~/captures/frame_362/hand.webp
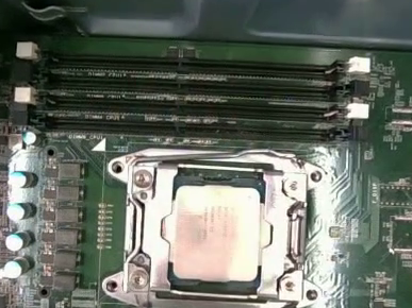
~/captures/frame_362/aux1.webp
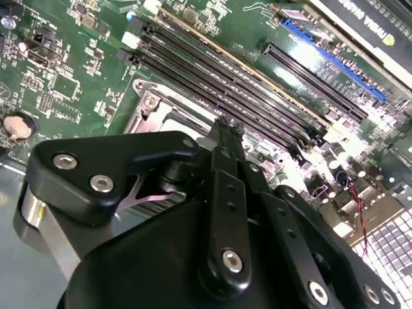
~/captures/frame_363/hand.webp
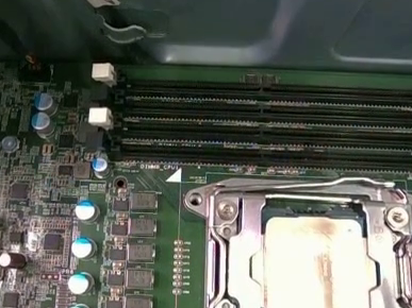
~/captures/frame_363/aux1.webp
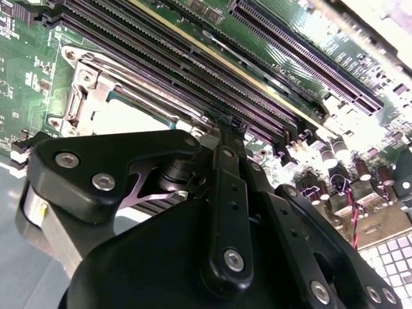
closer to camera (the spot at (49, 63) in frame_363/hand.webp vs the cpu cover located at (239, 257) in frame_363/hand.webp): the cpu cover located at (239, 257) in frame_363/hand.webp
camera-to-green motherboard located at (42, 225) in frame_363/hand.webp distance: 16.9 centimetres
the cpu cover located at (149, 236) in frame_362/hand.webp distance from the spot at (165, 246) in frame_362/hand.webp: 0.8 centimetres
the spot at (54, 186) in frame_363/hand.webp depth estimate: 17.4 centimetres
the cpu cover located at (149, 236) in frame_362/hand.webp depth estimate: 19.0 centimetres
